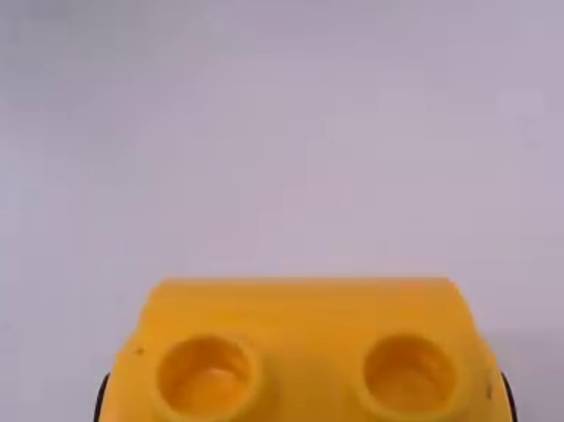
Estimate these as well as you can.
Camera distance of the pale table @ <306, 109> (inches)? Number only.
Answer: 6.4
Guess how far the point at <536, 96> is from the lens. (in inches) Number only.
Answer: 6.1
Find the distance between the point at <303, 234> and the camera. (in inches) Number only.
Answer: 5.5
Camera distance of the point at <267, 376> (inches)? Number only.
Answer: 2.8
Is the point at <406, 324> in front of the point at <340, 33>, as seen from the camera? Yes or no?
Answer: Yes
